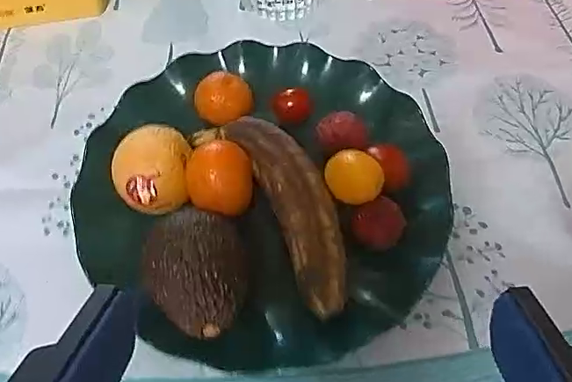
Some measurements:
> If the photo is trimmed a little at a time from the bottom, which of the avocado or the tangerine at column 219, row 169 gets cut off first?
the avocado
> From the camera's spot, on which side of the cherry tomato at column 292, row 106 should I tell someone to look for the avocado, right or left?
left
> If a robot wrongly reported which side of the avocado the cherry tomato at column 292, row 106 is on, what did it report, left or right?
left
